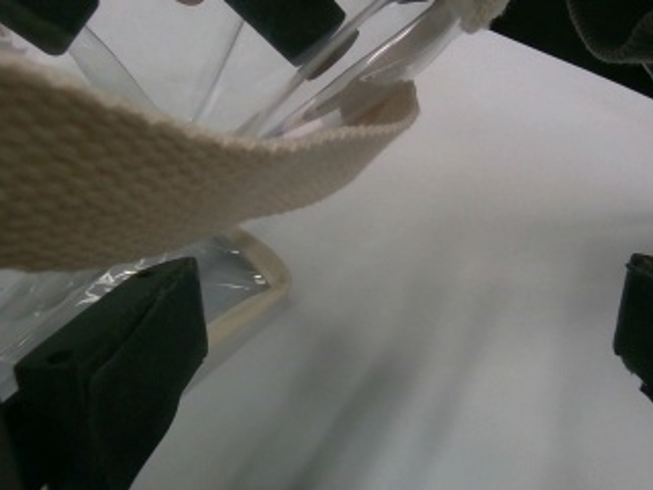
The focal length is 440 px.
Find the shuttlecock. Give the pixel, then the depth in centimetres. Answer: I can't answer that: there isn't a shuttlecock in the photo.
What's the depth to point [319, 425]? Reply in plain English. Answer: 15.4 centimetres or so.
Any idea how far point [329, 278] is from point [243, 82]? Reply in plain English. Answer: It's about 19.4 centimetres.
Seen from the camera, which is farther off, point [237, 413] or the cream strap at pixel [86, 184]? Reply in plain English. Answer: The more distant is point [237, 413].
